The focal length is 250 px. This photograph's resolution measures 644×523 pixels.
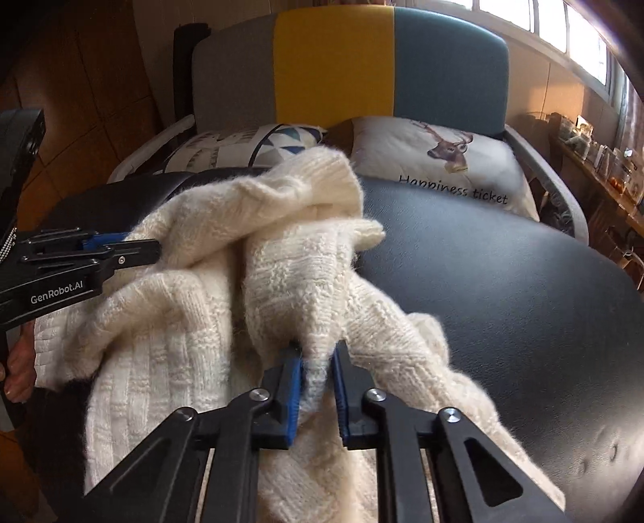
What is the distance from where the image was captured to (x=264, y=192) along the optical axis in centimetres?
13.7

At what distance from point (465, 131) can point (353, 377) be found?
29.88 inches

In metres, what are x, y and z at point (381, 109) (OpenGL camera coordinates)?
(0.199, 0.523, -0.604)

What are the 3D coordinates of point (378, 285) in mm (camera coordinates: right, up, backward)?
(49, -4, -193)

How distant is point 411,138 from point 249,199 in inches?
21.60

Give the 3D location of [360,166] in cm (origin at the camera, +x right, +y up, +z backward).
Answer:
(10.4, 26.9, -53.0)

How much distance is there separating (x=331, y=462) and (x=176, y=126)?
3.487 feet

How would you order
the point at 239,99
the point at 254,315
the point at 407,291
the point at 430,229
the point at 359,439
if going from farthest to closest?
the point at 239,99 → the point at 430,229 → the point at 407,291 → the point at 254,315 → the point at 359,439

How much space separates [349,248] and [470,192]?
0.507 metres

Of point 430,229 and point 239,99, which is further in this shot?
point 239,99

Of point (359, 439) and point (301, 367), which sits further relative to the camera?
point (301, 367)

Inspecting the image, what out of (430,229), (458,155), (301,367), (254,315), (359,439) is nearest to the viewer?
(359,439)

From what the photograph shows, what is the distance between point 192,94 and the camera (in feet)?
2.350

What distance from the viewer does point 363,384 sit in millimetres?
87

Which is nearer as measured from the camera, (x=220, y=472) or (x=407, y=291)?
(x=220, y=472)

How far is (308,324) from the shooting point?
0.112 metres

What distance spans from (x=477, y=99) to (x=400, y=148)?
1.228 ft

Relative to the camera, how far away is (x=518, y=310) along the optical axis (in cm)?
16.4

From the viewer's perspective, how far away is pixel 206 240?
0.476 ft

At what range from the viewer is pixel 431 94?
0.521 meters

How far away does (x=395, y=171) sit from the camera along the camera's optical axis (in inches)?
19.83

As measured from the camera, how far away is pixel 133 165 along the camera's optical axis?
0.577 m

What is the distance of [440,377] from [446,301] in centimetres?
9.3
